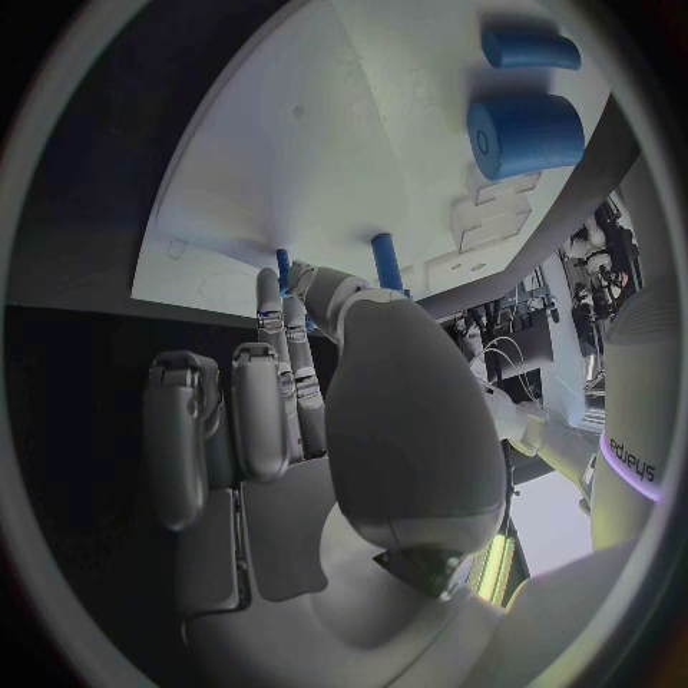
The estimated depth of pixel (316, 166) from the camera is eighty-two millimetres.
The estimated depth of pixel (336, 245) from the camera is one hundred forty-seven millimetres.
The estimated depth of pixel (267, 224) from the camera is one hundred seven millimetres.
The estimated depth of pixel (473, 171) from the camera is ninety millimetres.
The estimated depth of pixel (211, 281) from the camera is one hundred fifty-seven millimetres.
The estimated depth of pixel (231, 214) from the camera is ninety millimetres.
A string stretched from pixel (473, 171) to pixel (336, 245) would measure one hundred twelve millimetres.
